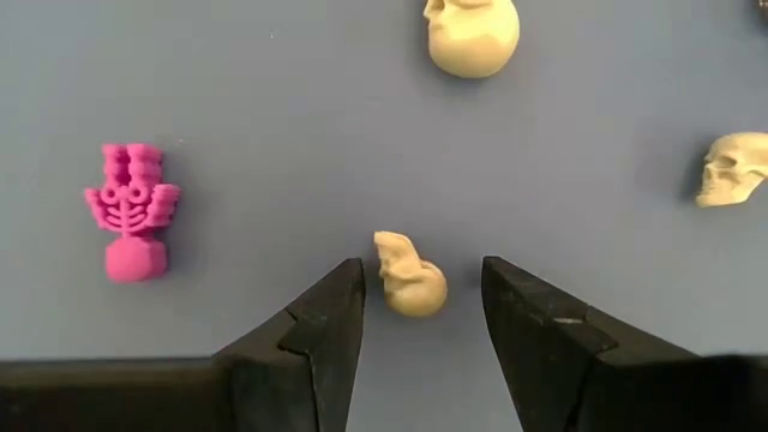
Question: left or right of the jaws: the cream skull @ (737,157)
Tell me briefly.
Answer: For the cream skull @ (737,157), it's right.

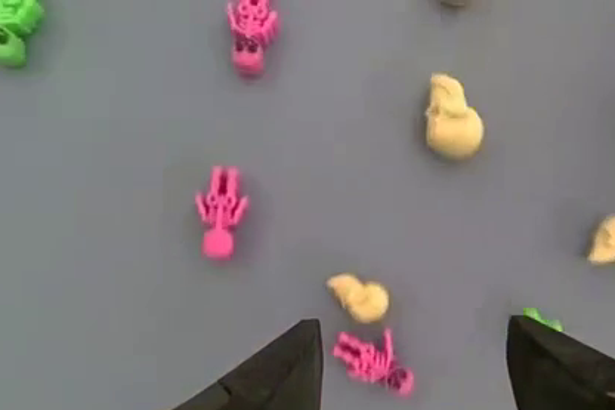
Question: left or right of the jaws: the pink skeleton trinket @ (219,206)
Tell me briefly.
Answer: For the pink skeleton trinket @ (219,206), it's left.

